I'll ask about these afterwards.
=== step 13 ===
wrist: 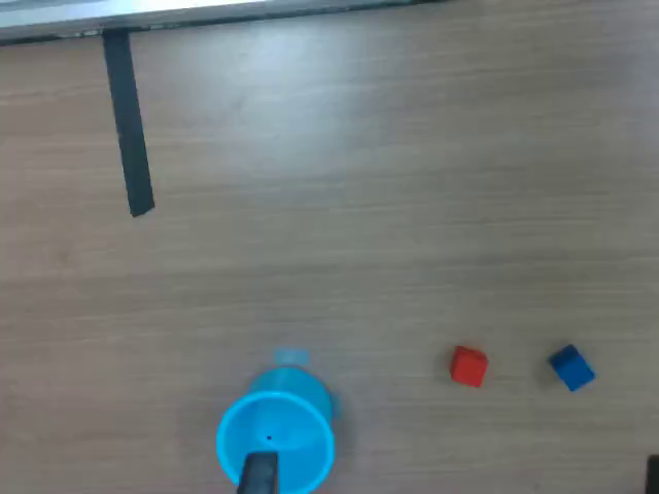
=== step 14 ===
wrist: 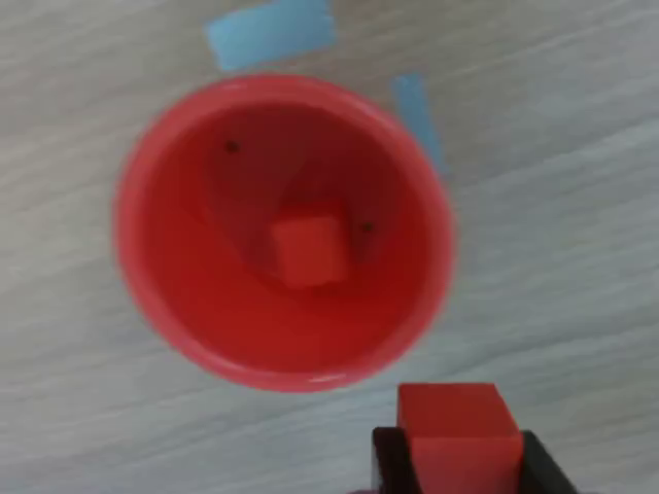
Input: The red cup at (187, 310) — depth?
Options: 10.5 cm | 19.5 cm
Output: 19.5 cm
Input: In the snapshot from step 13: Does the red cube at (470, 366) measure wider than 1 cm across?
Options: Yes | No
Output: Yes
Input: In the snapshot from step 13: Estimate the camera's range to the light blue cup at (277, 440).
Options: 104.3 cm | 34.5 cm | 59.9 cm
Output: 59.9 cm
